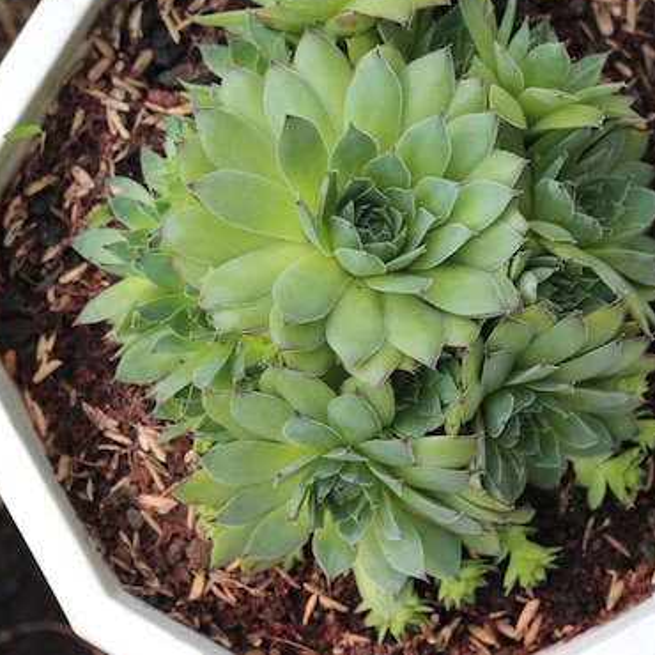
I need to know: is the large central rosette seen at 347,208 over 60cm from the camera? No.
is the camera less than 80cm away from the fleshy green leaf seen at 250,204 Yes.
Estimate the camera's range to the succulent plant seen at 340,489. 40.8cm.
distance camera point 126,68 48.6cm.
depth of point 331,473 39.7cm.
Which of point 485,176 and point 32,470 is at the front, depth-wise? Point 485,176.
